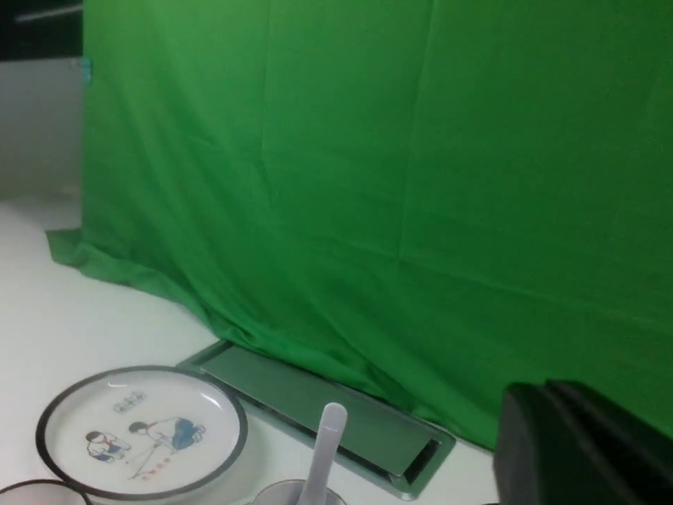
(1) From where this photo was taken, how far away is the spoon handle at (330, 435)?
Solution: 436 mm
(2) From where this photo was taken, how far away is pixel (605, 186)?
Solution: 550 mm
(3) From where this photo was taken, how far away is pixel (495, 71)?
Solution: 575 mm
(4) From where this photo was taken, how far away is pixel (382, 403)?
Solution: 696 mm
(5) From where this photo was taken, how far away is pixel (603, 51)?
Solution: 529 mm
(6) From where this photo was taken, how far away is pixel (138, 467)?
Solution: 551 mm
